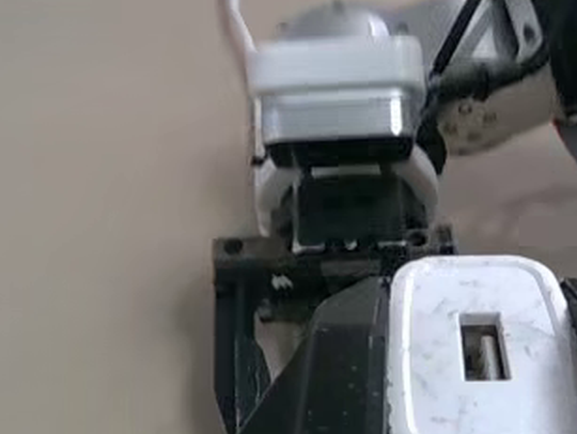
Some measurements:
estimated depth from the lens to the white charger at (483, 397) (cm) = 7.7
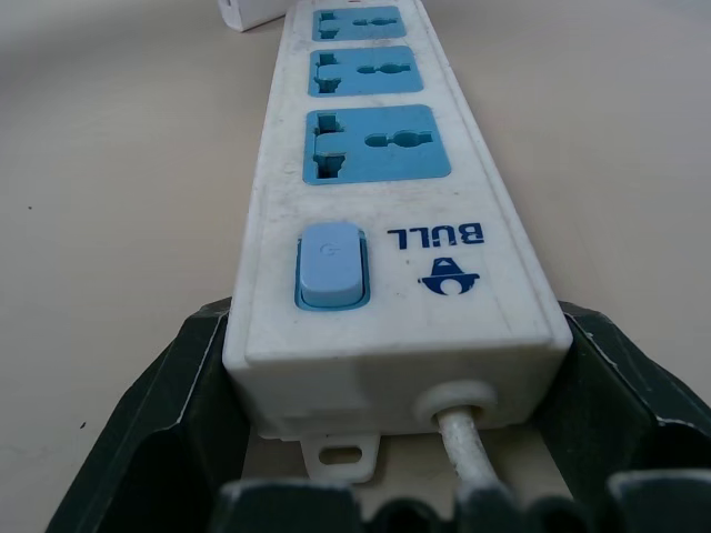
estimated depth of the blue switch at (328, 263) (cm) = 7.3
